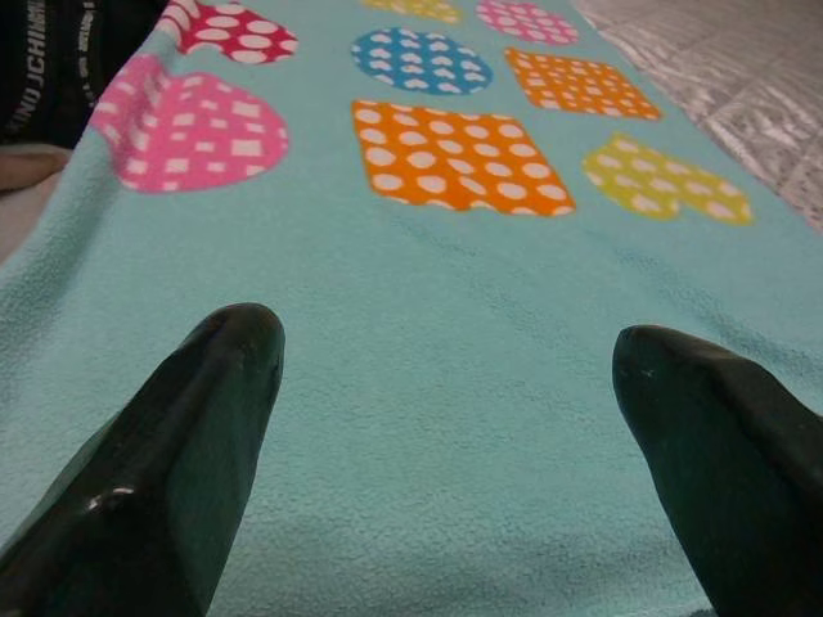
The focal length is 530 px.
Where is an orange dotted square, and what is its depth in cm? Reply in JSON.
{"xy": [461, 156], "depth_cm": 36.6}
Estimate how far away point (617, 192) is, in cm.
37.0
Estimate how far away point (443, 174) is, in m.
0.34
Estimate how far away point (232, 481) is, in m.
0.08
